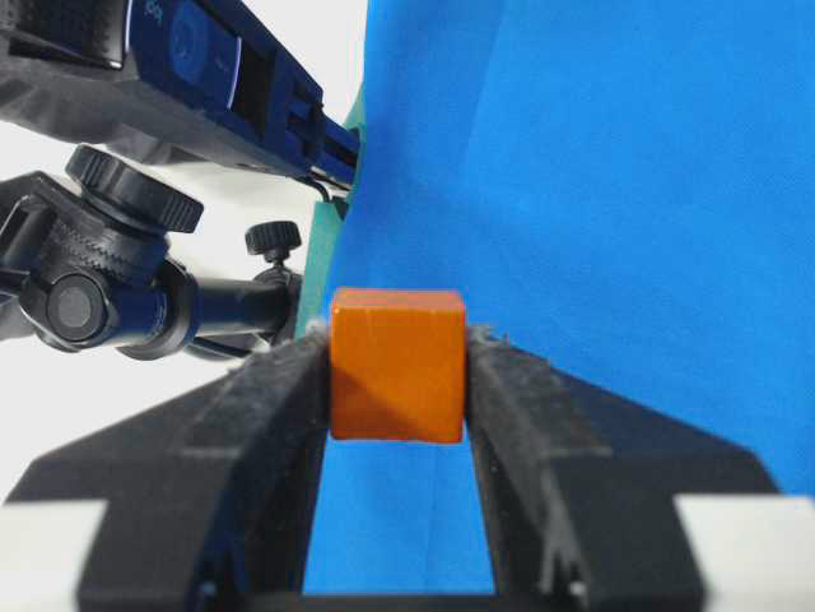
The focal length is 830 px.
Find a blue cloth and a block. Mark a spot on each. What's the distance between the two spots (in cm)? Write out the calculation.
Blue cloth: pixel (611, 193), depth ≈ 36.3 cm
Block: pixel (396, 362), depth ≈ 14.2 cm
Difference across the image ≈ 11.2 cm
Depth difference = 36.3 - 14.2 = 22.1 cm
Straight-line distance = sqrt(difference across the image^2 + depth difference^2) = sqrt(11.2^2 + 22.1^2) = 24.8 cm
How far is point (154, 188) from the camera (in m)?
0.252
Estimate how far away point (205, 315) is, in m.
0.313
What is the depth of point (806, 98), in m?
0.345
